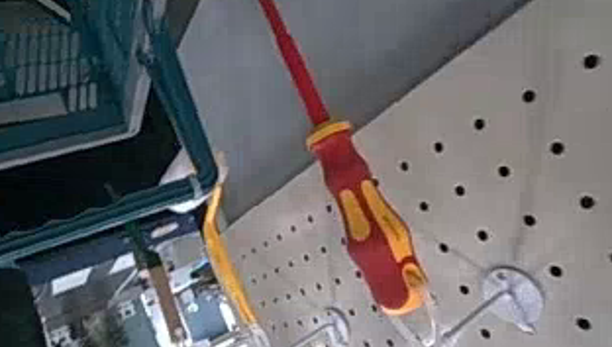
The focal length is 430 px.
Compute the depth of the spot at pixel 344,6 in camera coordinates. Tell me briefly.
Answer:
33.9 centimeters.
Compute the depth of the spot at pixel 216,32 in camera coordinates. Tell me briefly.
Answer:
49.4 centimeters.
Compute the depth of the spot at pixel 401,159 in camera coordinates. Tell me briefly.
Answer:
28.5 centimeters.
Compute the depth of the spot at pixel 393,61 in camera coordinates. Tell me briefly.
Answer:
31.4 centimeters.
Compute the depth of the spot at pixel 167,77 in camera coordinates. Tell me briefly.
Answer:
26.8 centimeters.
Compute the depth of the spot at pixel 577,120 in camera coordinates. Tell me briefly.
Answer:
20.4 centimeters.
